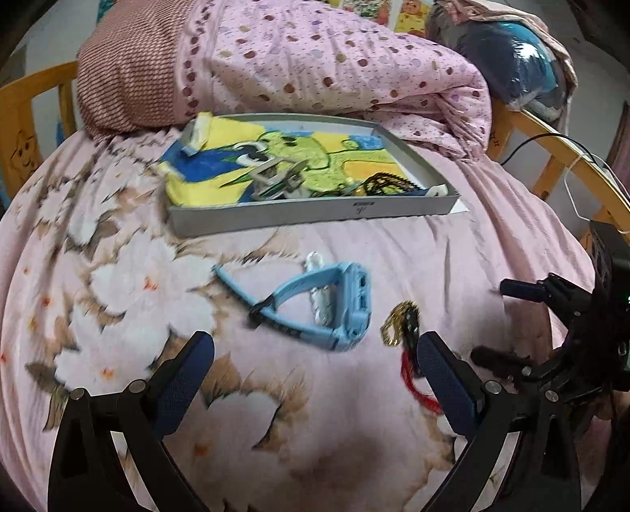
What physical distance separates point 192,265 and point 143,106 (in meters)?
0.342

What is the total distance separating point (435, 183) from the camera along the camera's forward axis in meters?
0.331

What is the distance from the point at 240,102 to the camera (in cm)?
34.0

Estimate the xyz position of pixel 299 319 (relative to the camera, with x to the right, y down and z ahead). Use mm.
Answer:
(-11, 43, 164)

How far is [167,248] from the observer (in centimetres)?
18.4

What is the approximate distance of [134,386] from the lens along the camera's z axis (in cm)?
5.8

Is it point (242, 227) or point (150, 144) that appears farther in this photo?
point (150, 144)

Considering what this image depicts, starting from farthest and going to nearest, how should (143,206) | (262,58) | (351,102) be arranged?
1. (351,102)
2. (262,58)
3. (143,206)

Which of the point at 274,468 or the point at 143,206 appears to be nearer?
the point at 274,468

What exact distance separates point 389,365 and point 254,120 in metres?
0.394

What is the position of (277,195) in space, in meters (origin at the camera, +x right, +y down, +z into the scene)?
(-0.036, -0.060, 0.237)

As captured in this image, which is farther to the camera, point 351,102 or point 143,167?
point 351,102

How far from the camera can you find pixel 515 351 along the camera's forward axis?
0.169 metres

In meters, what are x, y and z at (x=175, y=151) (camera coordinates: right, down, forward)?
(-0.153, -0.116, 0.223)

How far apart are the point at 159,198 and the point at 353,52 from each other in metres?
0.382

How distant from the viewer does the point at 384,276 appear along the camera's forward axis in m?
0.208

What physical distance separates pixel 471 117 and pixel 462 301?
471 mm

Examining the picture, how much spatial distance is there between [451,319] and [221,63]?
0.444m

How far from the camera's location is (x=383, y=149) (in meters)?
0.410

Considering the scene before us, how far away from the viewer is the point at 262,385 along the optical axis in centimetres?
12.7

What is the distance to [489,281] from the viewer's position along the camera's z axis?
228 mm

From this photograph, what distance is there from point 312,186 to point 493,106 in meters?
0.620

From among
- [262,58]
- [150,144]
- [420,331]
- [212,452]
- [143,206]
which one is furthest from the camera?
[150,144]
